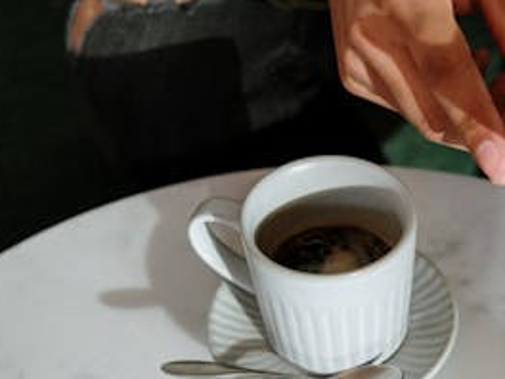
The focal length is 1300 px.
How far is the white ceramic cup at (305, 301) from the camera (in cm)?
72.1
